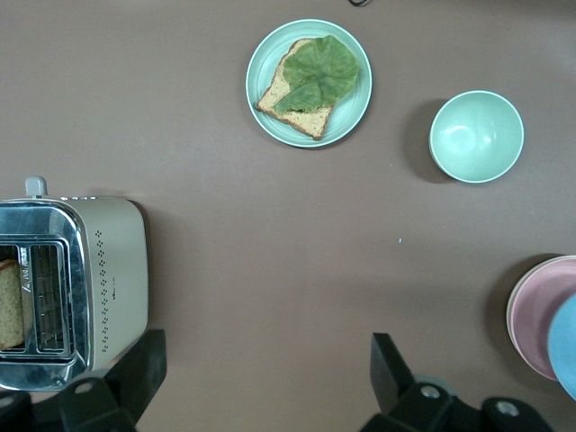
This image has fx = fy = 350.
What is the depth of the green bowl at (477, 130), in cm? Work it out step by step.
Physical size ≈ 13.6 cm
Opposite edges: (429, 136), (523, 136)
Apparent size = 523 - 429 = 94 px
Depth = focal length * physical size / apparent size = 350 * 13.6 / 94 = 50.6 cm
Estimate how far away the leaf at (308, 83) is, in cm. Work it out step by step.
Physical size ≈ 14.7 cm
Opposite edges: (275, 110), (349, 50)
Apparent size = sqrt((349 - 275)^2 + (110 - 50)^2) = 95 px
Depth = focal length * physical size / apparent size = 350 * 14.7 / 95 = 54.2 cm
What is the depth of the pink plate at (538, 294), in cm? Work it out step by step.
Physical size ≈ 16.8 cm
Opposite edges: (527, 364), (550, 259)
Apparent size = sqrt((550 - 527)^2 + (364 - 259)^2) = 107 px
Depth = focal length * physical size / apparent size = 350 * 16.8 / 107 = 55.0 cm
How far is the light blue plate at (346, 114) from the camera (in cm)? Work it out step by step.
Physical size ≈ 20.2 cm
Opposite edges: (308, 19), (308, 147)
Apparent size = 147 - 19 = 128 px
Depth = focal length * physical size / apparent size = 350 * 20.2 / 128 = 55.2 cm
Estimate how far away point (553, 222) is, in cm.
56.1
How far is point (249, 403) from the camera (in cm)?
61.2
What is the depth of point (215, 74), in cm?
58.0
